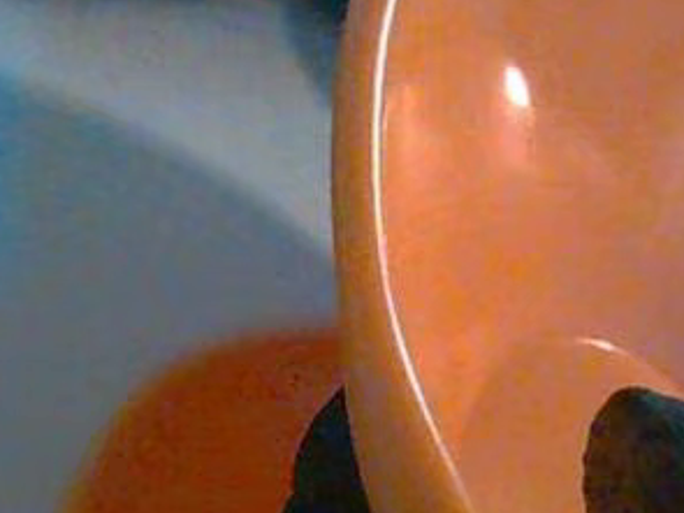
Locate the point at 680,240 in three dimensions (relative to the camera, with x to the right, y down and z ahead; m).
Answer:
(0.068, -0.003, 0.184)

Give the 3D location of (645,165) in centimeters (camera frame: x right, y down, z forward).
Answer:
(5.8, -1.7, 17.9)

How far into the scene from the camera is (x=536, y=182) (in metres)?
0.165

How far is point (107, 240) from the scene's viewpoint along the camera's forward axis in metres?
0.200

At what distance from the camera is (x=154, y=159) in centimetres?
23.3

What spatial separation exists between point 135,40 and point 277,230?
0.076 m

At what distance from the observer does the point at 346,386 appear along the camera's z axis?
0.074m

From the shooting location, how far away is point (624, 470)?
0.081 meters

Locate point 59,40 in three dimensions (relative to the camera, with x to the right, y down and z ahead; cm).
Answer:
(-7.1, -5.4, 25.3)

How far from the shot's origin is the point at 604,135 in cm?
17.3

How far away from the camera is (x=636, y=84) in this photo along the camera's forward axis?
17.4 centimetres

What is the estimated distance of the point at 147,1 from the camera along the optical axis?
0.292 metres

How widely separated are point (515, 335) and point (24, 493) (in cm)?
8.3

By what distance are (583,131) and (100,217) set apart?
0.102m

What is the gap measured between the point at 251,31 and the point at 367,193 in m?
0.241

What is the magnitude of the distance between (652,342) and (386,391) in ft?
0.412

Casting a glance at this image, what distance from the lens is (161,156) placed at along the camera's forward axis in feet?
0.769
